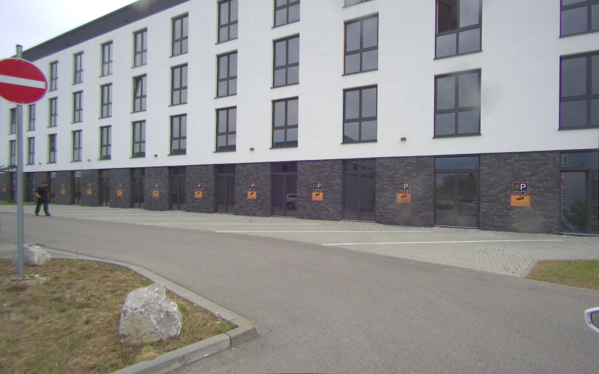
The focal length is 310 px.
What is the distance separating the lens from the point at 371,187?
14.6 metres

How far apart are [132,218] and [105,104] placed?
1440 cm

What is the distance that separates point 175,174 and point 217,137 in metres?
4.11

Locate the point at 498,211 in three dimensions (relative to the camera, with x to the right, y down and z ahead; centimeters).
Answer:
(751, 83, 1173)

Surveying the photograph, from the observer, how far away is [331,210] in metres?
14.9

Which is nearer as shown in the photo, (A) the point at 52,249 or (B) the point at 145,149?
(A) the point at 52,249

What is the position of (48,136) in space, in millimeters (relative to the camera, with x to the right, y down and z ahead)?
(-23369, -4636, 28360)

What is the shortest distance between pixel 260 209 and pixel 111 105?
51.5 ft

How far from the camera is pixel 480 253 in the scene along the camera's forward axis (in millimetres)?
7106

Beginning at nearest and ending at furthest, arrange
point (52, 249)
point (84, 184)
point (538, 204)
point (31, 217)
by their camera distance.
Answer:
point (52, 249)
point (538, 204)
point (31, 217)
point (84, 184)

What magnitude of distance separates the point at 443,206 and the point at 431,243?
17.2ft

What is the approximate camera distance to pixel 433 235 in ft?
31.8

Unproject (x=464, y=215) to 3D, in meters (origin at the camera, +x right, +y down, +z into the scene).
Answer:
(6.64, 1.03, 12.53)

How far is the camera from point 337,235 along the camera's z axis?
31.6 feet

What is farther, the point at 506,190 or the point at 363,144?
the point at 363,144

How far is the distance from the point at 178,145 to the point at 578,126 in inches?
795

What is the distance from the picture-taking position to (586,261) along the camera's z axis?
21.3ft

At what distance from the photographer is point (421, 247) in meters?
7.80

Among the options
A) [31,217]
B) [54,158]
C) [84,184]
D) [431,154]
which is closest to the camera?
[431,154]

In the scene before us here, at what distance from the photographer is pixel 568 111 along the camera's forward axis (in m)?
11.0

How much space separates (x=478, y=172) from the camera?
39.6ft

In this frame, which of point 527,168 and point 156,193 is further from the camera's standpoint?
point 156,193

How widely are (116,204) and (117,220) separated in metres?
11.5
